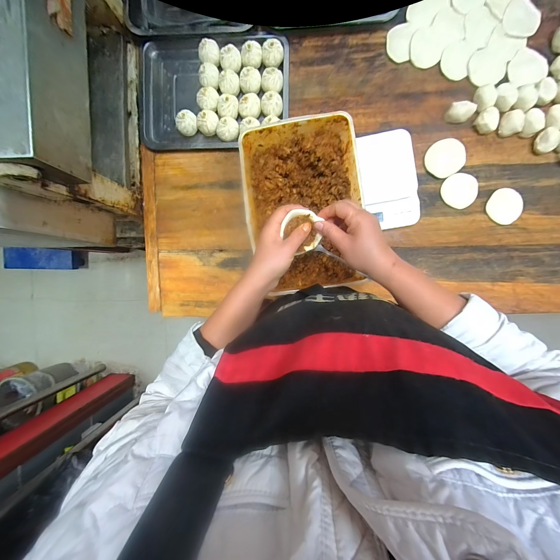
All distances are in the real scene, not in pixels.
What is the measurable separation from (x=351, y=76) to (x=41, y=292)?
75.63 inches

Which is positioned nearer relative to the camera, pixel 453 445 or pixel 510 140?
pixel 453 445

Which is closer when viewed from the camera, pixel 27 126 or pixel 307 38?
pixel 27 126

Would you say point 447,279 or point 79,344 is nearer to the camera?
point 447,279

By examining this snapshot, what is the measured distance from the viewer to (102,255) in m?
1.54

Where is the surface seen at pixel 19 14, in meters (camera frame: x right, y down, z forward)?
(-0.292, -0.298, 0.282)

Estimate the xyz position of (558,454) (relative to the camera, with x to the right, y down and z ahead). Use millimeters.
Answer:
(143, 89, 129)

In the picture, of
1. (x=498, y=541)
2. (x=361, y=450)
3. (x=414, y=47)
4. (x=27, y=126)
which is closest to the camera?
(x=498, y=541)

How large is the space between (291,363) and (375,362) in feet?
0.21

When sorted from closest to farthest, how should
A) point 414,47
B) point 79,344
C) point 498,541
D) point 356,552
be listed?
point 498,541 → point 356,552 → point 414,47 → point 79,344

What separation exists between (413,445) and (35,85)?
1.649 ft

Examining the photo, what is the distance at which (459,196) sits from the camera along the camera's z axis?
556 mm

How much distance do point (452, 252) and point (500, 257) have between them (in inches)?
4.63

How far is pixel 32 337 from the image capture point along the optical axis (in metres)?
1.47

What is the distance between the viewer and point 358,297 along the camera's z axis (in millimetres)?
292

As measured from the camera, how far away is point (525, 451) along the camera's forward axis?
12.5 centimetres

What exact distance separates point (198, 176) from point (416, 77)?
536mm

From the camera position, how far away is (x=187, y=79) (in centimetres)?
59.2

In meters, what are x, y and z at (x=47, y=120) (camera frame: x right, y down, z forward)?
(-0.285, -0.195, 0.308)

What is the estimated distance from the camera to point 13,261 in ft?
4.62

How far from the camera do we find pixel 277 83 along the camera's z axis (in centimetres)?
54.5

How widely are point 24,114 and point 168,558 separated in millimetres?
435

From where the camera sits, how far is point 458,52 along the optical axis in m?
0.55
